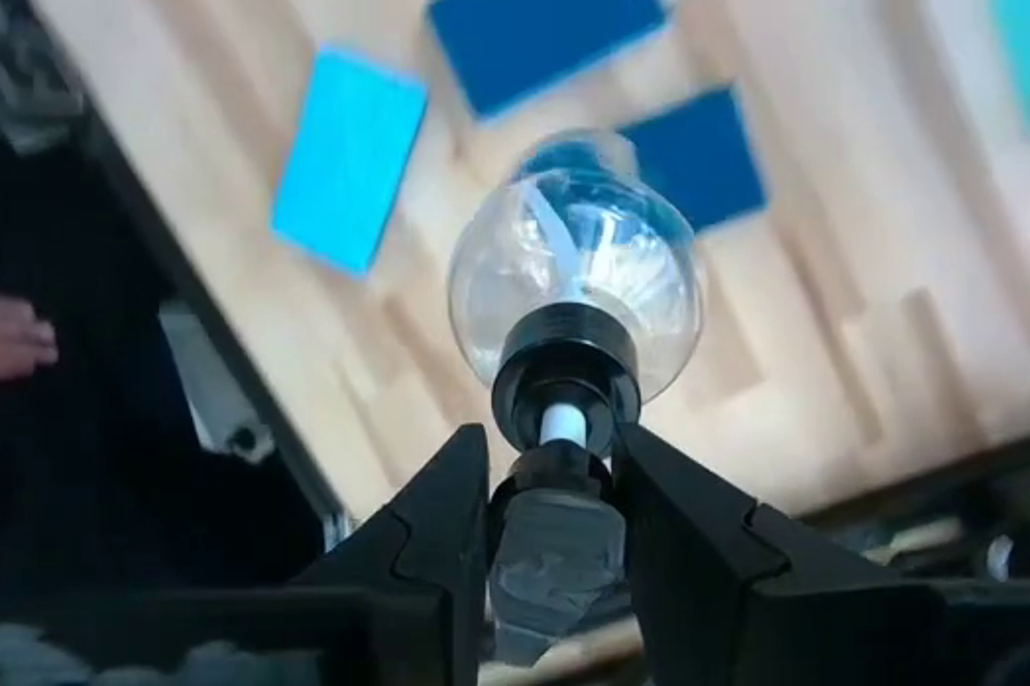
The blue sponge @ <362, 101> — how long is it?
A: 6.8 in B: 10.9 in C: 4.2 in D: 2.6 in
=> C: 4.2 in
How wide do my fingers need to spread to hold the blue sponge @ <362, 101>?
A: 2.5 in B: 1.4 in
=> A: 2.5 in
Find the distance between the blue sponge @ <362, 101> and the camera.
A: 13.6 in B: 25.1 in C: 46.2 in
=> A: 13.6 in
